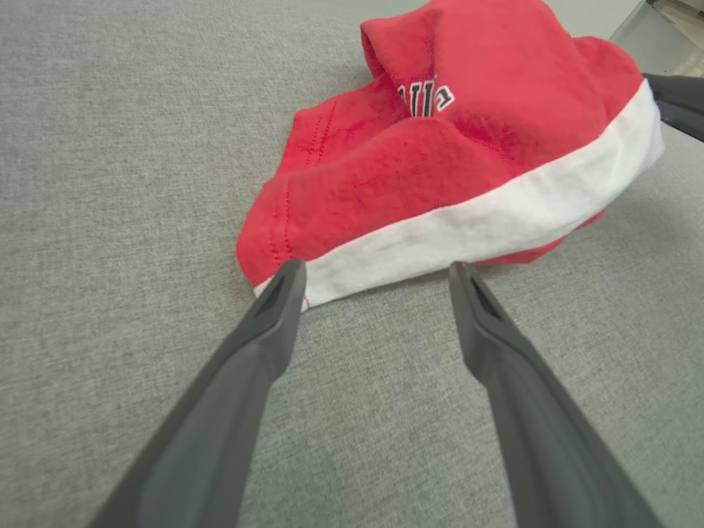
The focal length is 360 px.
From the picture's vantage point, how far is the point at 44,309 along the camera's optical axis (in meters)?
0.115

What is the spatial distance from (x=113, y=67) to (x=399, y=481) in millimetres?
225

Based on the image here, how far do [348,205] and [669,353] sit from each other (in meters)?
0.212

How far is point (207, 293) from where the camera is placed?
0.434 feet

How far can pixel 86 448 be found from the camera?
0.337ft

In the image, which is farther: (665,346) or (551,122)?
(665,346)

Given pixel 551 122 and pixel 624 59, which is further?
pixel 624 59

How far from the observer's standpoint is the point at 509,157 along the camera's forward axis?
132 millimetres

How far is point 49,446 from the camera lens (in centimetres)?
10.0

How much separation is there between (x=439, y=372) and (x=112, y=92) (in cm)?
19.5

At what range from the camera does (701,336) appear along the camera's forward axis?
0.217 meters

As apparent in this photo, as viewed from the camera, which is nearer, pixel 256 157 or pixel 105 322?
pixel 105 322

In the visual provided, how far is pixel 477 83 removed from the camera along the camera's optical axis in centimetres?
12.6

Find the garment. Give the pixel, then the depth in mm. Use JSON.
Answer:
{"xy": [446, 146], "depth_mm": 119}

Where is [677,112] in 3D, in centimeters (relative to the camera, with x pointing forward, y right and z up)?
(19.9, 19.7, 9.1)

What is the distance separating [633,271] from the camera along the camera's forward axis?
21.8 centimetres

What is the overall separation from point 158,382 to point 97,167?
92 millimetres

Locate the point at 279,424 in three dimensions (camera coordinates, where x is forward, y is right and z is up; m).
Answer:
(0.120, -0.024, -0.053)
